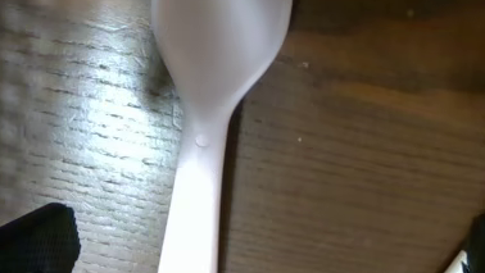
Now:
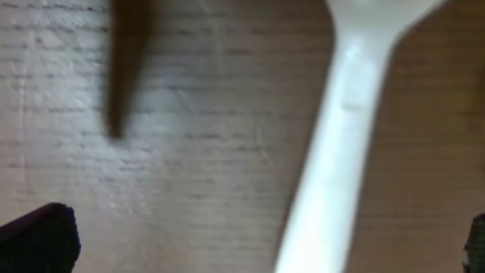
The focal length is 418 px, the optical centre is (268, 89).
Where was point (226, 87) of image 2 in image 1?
[421, 200]
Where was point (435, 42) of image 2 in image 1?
out of view
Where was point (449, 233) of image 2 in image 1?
out of view
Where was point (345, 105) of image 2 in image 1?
out of view
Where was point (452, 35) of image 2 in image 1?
out of view
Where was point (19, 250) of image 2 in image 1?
on the gripper
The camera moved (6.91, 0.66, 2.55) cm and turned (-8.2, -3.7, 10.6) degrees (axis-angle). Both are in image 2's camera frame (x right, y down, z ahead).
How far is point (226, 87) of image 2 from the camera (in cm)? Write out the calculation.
In image 1: (421, 200)
Lens distortion: small
Corrected for the turn = (421, 200) rotated by (8.2, 3.7, -10.6) degrees = (461, 108)
Parallax in x = 461 − 226 = 235 px
Pixels from centre = 461 − 268 = 193 px
Depth = (focal length × move right − pixels from centre × move ahead) ÷ parallax = (418 × 6.91 − 193 × 2.55) ÷ 235 = (2888.38 − 492.15) ÷ 235 = 2396.23 ÷ 235 = 10.2 cm
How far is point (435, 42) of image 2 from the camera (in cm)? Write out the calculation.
In image 1: out of view, so can't triangulate
Estimated depth ≈ 9.6 cm
